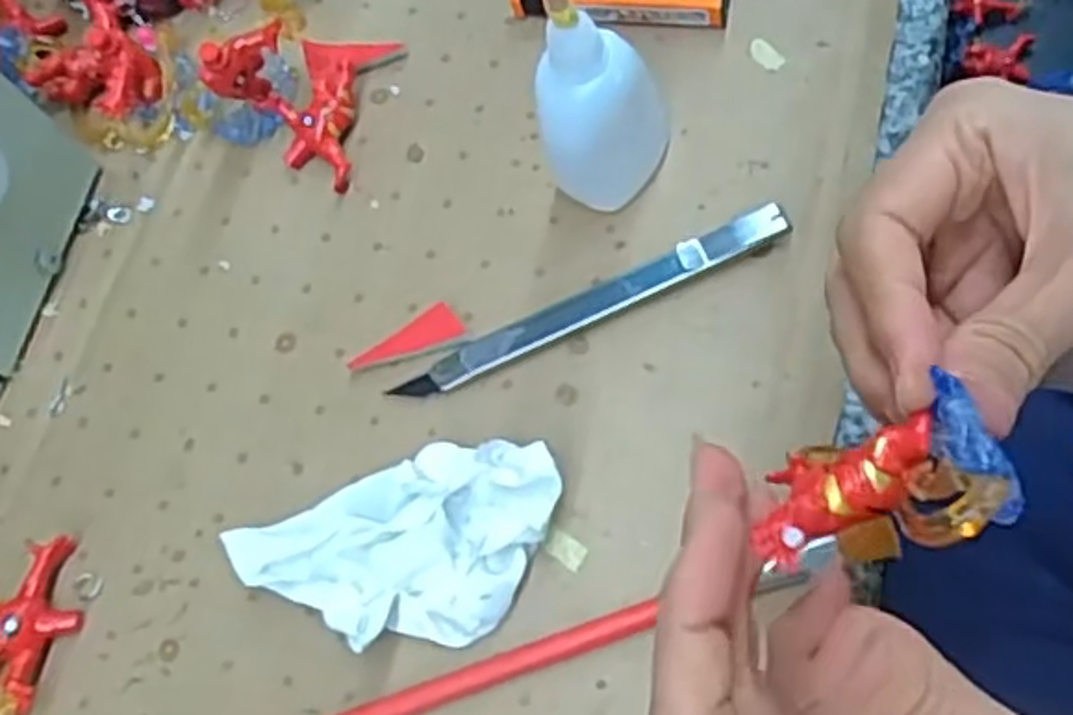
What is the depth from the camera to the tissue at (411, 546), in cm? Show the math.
Opposite edges: (244, 586), (553, 455)
Real size across the view ≈ 9.6 cm
Apparent size = √((553 - 244)² + (586 - 455)²) = 336 px
Focal length ≈ 1090 px
Distance = focal length · real size / apparent size = 1090 · 9.6 / 336 = 31.1 cm
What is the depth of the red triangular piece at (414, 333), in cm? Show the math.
Opposite edges: (350, 370), (459, 315)
Real size across the view ≈ 4.0 cm
Apparent size = √((459 - 350)² + (370 - 315)²) = 122 px
Distance = focal length · real size / apparent size = 1090 · 4.0 / 122 = 35.7 cm
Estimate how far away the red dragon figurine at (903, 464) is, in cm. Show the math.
Opposite edges: (764, 570), (993, 436)
Real size across the view ≈ 5.1 cm
Apparent size = √((993 - 764)² + (570 - 436)²) = 265 px
Distance = focal length · real size / apparent size = 1090 · 5.1 / 265 = 21.0 cm
